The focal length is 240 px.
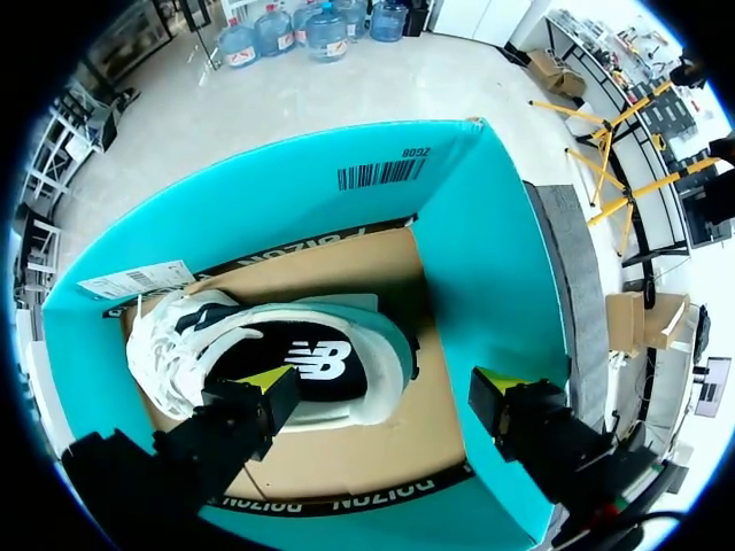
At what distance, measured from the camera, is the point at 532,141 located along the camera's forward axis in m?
1.204

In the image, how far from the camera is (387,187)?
126 mm

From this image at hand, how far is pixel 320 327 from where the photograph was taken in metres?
0.169

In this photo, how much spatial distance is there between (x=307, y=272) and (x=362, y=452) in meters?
0.189

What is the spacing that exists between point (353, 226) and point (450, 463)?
10.43 inches

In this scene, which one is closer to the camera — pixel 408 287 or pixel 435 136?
pixel 435 136

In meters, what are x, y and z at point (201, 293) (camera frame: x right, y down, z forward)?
(-0.176, 0.010, 0.183)

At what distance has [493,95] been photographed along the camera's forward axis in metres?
1.215

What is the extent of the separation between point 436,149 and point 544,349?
0.099 meters

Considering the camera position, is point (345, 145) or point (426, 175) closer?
point (345, 145)

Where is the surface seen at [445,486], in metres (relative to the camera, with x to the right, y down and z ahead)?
(0.064, 0.216, 0.182)

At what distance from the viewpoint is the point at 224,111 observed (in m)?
0.981

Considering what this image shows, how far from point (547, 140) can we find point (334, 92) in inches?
58.64

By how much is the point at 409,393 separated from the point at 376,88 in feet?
5.064

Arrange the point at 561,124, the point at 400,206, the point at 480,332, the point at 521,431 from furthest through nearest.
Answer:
the point at 561,124, the point at 400,206, the point at 480,332, the point at 521,431

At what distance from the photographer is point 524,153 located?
1178 mm

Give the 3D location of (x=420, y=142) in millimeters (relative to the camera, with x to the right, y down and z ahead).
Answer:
(15, -58, 88)

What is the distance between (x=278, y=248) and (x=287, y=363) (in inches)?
3.58

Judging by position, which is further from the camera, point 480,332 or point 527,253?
point 480,332

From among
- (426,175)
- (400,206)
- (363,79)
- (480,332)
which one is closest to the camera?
(426,175)

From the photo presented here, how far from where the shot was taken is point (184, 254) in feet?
0.386

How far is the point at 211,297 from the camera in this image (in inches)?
7.06

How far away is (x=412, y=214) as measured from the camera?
188mm
